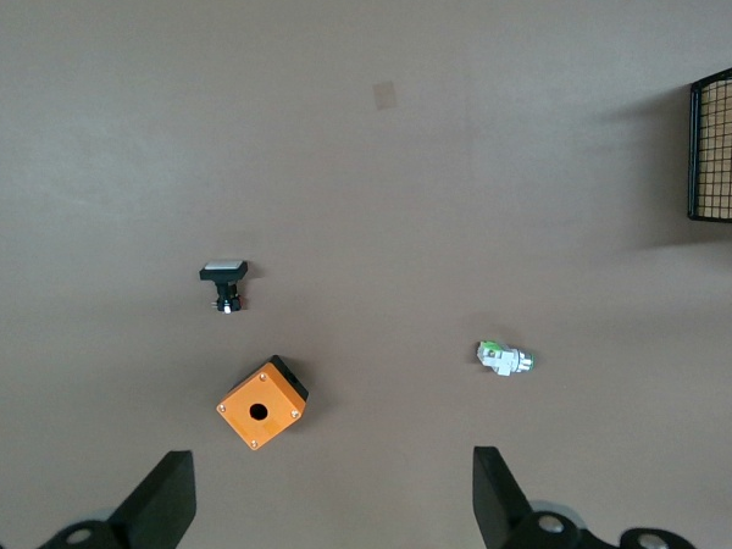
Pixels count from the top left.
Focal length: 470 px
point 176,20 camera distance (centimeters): 54.1
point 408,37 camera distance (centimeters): 53.6
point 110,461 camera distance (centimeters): 64.3
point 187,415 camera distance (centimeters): 62.7
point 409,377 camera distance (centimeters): 60.8
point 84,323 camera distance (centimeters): 60.9
